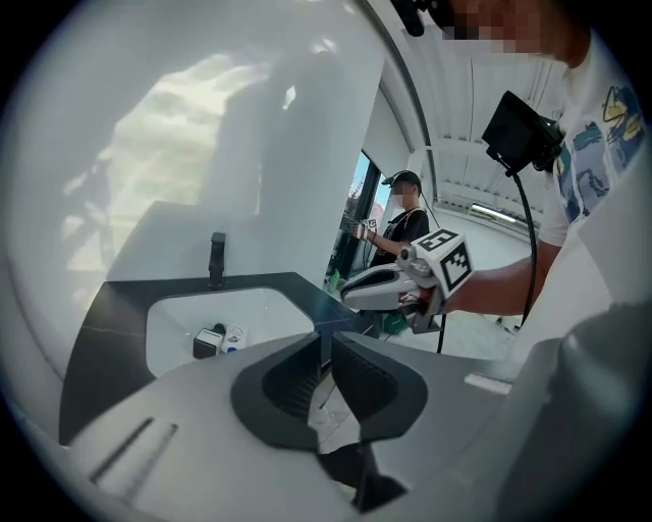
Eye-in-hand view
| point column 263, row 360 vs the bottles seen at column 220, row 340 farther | bottles seen at column 220, row 340 |
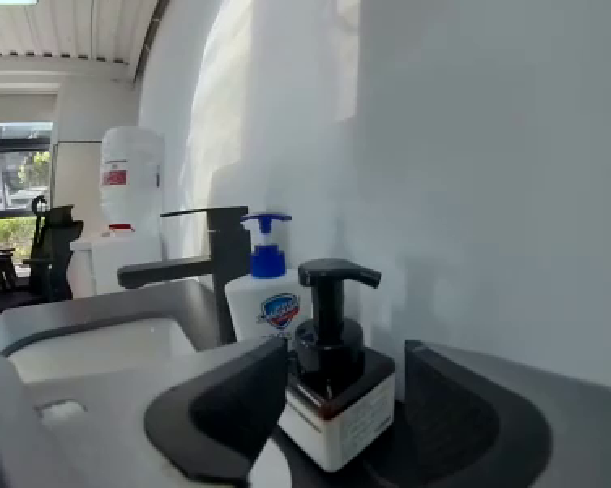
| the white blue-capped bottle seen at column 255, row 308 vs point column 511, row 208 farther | white blue-capped bottle seen at column 255, row 308 |
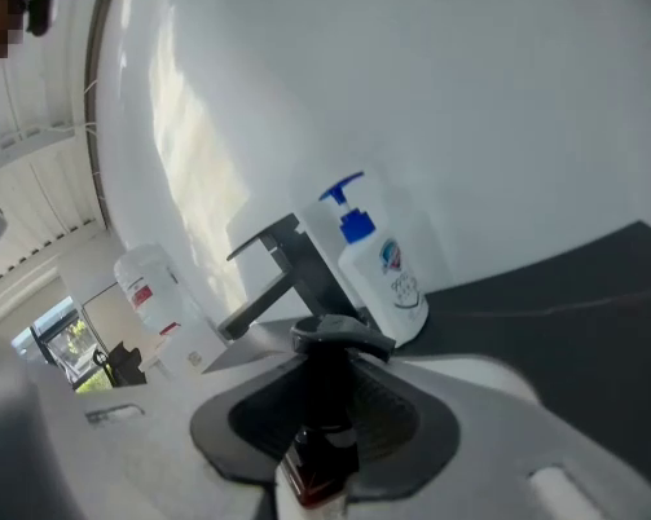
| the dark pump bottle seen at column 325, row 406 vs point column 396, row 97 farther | point column 396, row 97 |
